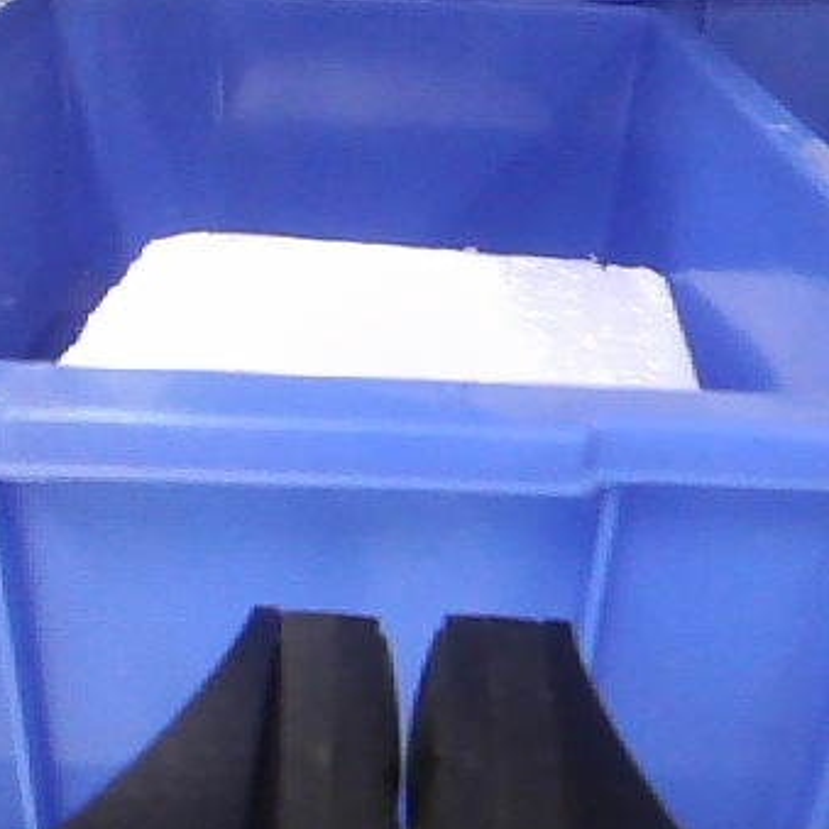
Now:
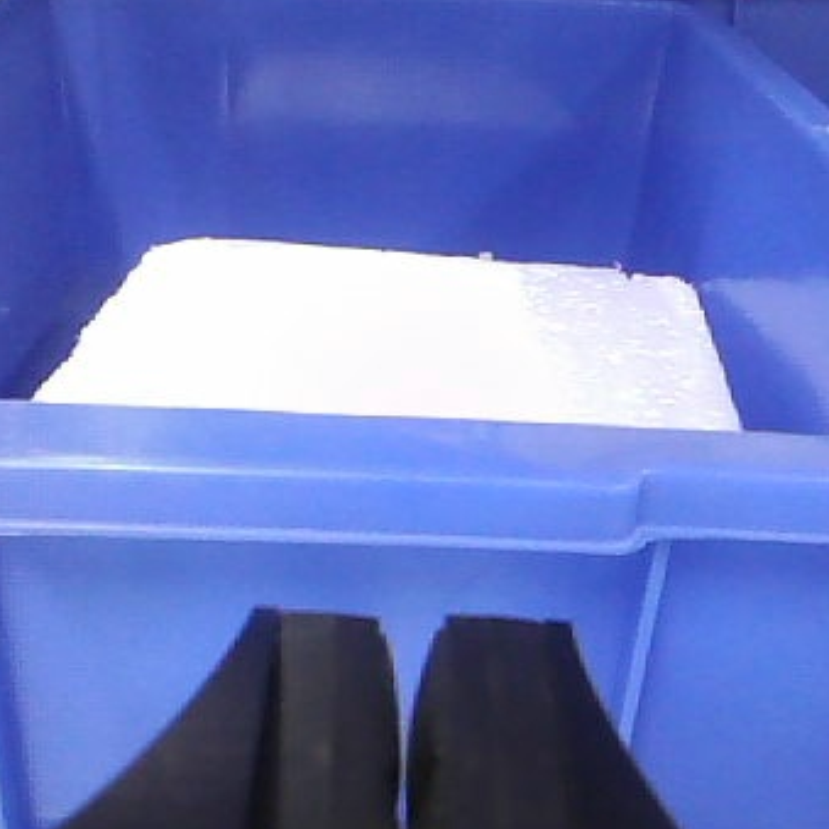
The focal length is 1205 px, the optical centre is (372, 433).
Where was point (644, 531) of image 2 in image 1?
[596, 476]
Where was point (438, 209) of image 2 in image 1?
[425, 206]
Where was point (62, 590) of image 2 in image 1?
[80, 537]
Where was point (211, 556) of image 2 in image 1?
[214, 505]
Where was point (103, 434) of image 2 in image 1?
[120, 391]
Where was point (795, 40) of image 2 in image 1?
[765, 44]
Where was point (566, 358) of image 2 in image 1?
[543, 343]
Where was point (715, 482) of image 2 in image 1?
[658, 432]
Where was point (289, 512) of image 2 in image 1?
[284, 459]
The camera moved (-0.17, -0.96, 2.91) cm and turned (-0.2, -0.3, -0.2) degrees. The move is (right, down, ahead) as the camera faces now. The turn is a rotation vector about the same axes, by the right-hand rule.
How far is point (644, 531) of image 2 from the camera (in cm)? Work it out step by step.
Same point in image 1: (596, 476)
Lens distortion: small
With the camera's turn undone = (596, 476) rotated by (0.2, 0.3, 0.2) degrees = (602, 473)
Disparity in y = 473 - 531 = -58 px
Pixels from centre = 473 - 433 = 40 px
Depth = (focal length × move down - pixels from centre × move ahead) / disparity = (1205 × (-0.96) - 40 × 2.91) / (-58) = (-1156.8 - 116.4) / (-58) = -1273.2 / (-58) = 22.0 cm
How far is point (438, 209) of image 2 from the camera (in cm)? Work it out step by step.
Same point in image 1: (425, 206)
Lens distortion: small
With the camera's turn undone = (425, 206) rotated by (0.2, 0.3, 0.2) degrees = (432, 202)
Disparity in y = 202 - 209 = -7 px, too small to triangulate
Depth ≈ 66.7 cm
